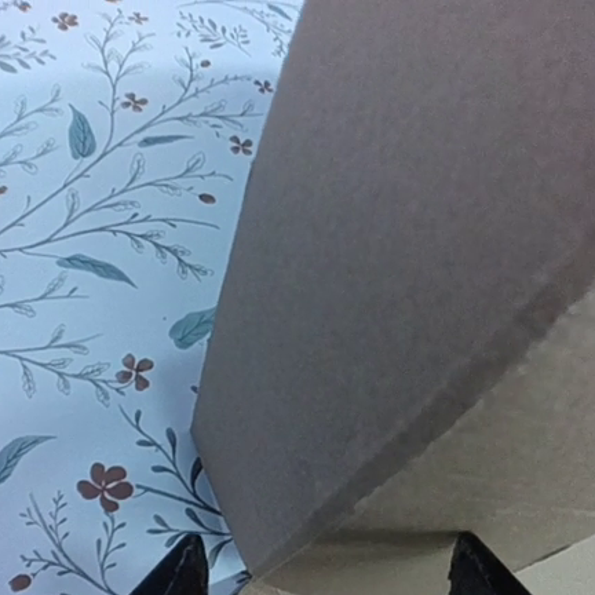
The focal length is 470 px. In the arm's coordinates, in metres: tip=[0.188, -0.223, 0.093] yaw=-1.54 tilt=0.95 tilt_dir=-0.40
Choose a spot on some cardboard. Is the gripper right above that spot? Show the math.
Cardboard: pixel (496, 305)
Going straight down, the gripper lands at: (292, 553)
Error right in the picture ~ -0.014 m (as if seen from straight overhead; perspective puts the point's pixel right of the landing spot)
Error up in the picture ~ 0.033 m
Picture right, in the arm's axes = (cos(yaw), sin(yaw)) = (cos(-1.54), sin(-1.54)) = (0.031, -1.000)
Picture up, in the arm's axes = (-sin(yaw), cos(yaw)) = (1.000, 0.031)
Move = error right * picture right + error up * picture up = -0.014 * (0.031, -1.000) + 0.033 * (1.000, 0.031) = (0.033, 0.015) m
Goal = tip + move = (0.188, -0.223) + (0.033, 0.015) = (0.221, -0.208) m
Distance to move = sqrt(0.033**2 + 0.015**2) = 0.036 m
Lined up (within 0.02 m)? 0.036 >= 0.02, so no
